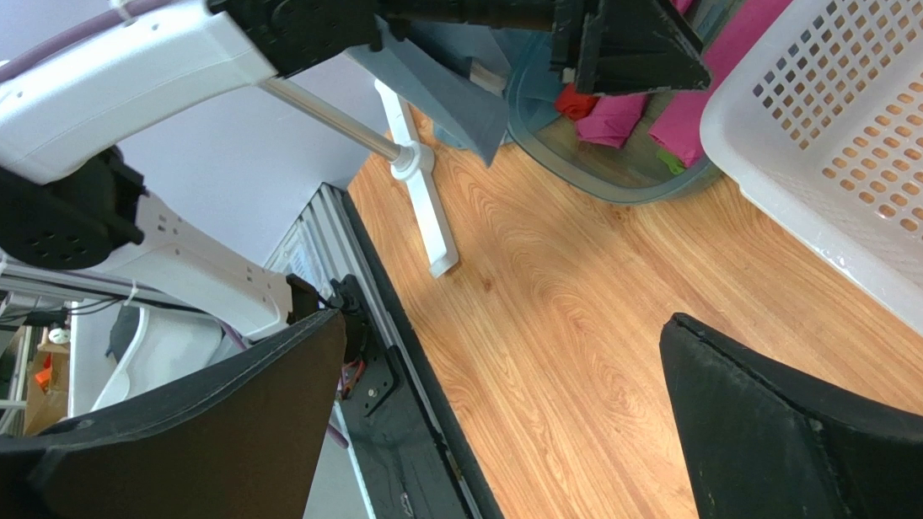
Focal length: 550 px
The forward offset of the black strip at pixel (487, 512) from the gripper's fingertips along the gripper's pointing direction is 6 cm.
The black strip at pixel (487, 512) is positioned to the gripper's left.
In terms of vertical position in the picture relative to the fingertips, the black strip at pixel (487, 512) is further down.
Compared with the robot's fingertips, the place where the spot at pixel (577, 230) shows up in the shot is higher.
